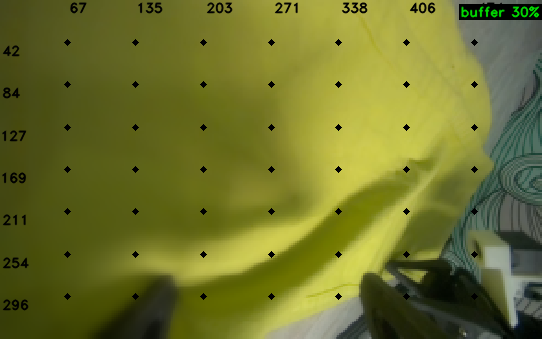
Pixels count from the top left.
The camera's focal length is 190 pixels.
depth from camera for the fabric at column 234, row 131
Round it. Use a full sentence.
The fabric at column 234, row 131 is at a depth of 9 centimetres.
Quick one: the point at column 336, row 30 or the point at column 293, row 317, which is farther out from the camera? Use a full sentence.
Of the point at column 293, row 317 and the point at column 336, row 30, the more distant from the viewpoint is the point at column 293, row 317.
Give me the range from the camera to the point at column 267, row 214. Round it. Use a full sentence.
The camera is separated from the point at column 267, row 214 by 11 centimetres.
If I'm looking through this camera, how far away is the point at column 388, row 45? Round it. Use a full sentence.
As far as I can tell, the point at column 388, row 45 is 10 centimetres from the camera.
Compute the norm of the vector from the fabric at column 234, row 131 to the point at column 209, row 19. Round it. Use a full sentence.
The estimated distance from the point at column 209, row 19 to the fabric at column 234, row 131 is 4 centimetres.
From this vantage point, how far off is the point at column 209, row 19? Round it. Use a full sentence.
The estimated depth of the point at column 209, row 19 from the camera is 7 centimetres.
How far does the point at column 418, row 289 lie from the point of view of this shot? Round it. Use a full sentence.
From where the picture was taken, the point at column 418, row 289 is about 28 centimetres away.
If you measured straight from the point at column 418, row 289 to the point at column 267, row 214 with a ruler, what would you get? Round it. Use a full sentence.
A straight line from the point at column 418, row 289 to the point at column 267, row 214 would be 31 centimetres long.
